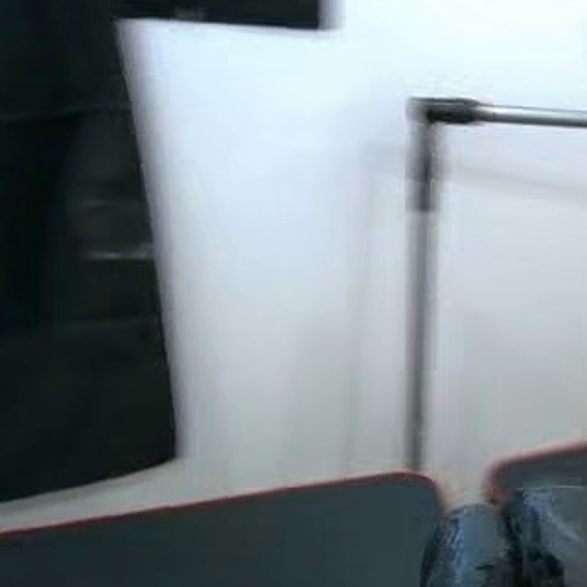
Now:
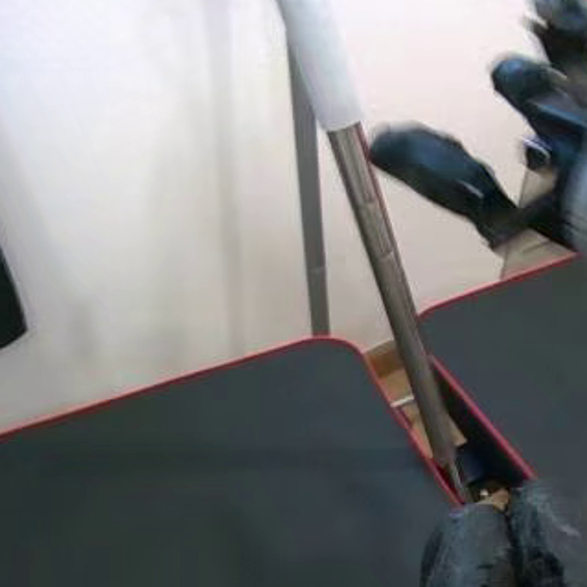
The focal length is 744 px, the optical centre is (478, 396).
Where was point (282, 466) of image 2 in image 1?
[351, 563]
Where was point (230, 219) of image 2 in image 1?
[355, 387]
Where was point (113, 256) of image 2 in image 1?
[258, 405]
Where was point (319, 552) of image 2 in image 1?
out of view
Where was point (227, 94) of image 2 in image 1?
[365, 289]
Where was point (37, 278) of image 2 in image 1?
[199, 415]
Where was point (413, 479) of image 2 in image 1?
out of view
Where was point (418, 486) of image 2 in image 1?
out of view
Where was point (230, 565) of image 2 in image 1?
out of view
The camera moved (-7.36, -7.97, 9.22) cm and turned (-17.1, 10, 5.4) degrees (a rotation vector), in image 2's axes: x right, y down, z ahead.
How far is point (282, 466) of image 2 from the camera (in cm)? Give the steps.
Match in image 1: (351, 563)
Lens distortion: small
Without the rotation = (351, 563) rotated by (17.1, -10, -5.4) degrees = (222, 358)
Disparity in y = 358 − 466 = -108 px
Pixels from centre = 358 − 396 = -38 px
Depth = (focal length × move down − pixels from centre × move ahead) ÷ disparity = (744 × (-7.97) − (-38) × 9.22) ÷ (-108) = (-5929.68 − (-350.36)) ÷ (-108) = -5579.32 ÷ (-108) = 51.7 cm
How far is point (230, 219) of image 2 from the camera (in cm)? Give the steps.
Match in image 1: (355, 387)
Lens distortion: small
Without the rotation = (355, 387) rotated by (17.1, -10, -5.4) degrees = (194, 171)
Disparity in y = 171 − 219 = -48 px
Pixels from centre = 171 − 396 = -225 px
Depth = (focal length × move down − pixels from centre × move ahead) ÷ disparity = (744 × (-7.97) − (-225) × 9.22) ÷ (-48) = (-5929.68 − (-2074.5)) ÷ (-48) = -3855.18 ÷ (-48) = 80.3 cm
